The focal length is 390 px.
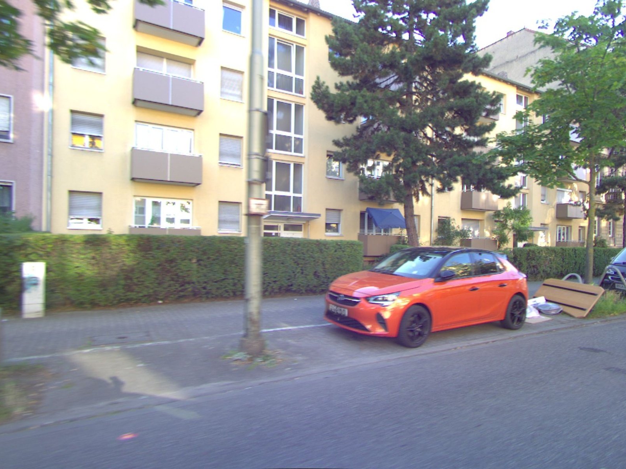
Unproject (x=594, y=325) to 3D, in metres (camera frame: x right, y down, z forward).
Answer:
(5.33, 1.66, 7.36)

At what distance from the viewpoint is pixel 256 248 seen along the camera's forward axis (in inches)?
197

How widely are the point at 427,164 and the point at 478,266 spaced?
766cm

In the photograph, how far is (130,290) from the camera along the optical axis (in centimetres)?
792

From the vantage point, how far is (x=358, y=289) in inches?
231

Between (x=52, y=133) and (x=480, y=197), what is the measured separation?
22052mm

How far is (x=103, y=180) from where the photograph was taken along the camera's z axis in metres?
14.0

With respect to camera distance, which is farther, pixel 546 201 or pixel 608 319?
pixel 546 201

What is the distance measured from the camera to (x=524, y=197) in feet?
93.0

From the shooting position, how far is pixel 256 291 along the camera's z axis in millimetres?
5045

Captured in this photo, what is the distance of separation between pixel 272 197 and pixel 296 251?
28.6ft

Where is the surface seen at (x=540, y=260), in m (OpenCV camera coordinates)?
(9.23, 1.04, 15.78)

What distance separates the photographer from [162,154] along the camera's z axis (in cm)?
1430

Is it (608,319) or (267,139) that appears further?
(608,319)

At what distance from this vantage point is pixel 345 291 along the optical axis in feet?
19.3

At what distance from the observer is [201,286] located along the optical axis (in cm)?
955

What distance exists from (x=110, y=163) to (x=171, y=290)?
7688 mm

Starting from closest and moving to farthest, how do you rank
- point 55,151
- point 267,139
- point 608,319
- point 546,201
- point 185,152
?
point 267,139 < point 608,319 < point 55,151 < point 185,152 < point 546,201

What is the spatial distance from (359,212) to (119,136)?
1204 centimetres

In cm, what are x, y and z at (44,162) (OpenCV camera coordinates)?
(-923, -239, 1311)

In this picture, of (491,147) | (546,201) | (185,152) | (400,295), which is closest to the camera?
(400,295)

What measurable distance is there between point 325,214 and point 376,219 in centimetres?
252
